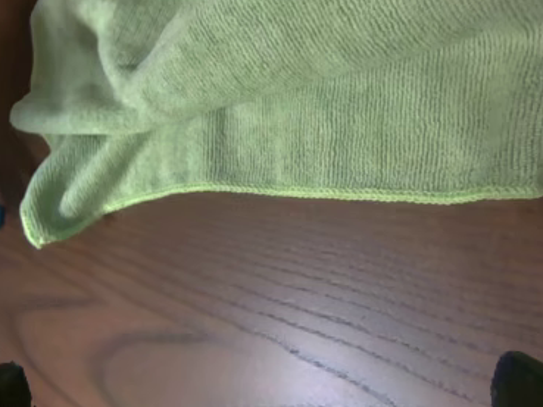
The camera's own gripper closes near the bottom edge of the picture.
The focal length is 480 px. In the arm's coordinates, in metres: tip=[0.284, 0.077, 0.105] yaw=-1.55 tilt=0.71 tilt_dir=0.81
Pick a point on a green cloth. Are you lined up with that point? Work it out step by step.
Green cloth: at (305, 77)
Spot straight below the gripper: (401, 317)
Gap right in the image: about -0.034 m
Gap up in the image: about 0.100 m
Image right, in the arm's axes = (cos(yaw), sin(yaw)) = (cos(-1.55), sin(-1.55)) = (0.021, -1.000)
Image up, in the arm's axes = (-sin(yaw), cos(yaw)) = (1.000, 0.021)
Move = gap right * image right + gap up * image up = -0.034 * (0.021, -1.000) + 0.100 * (1.000, 0.021) = (0.099, 0.036) m
Goal = tip + move = (0.284, 0.077) + (0.099, 0.036) = (0.383, 0.113) m
Length of the move = sqrt(0.099^2 + 0.036^2) = 0.105 m
Lined up (within 0.02 m)? 0.105 >= 0.02, so no
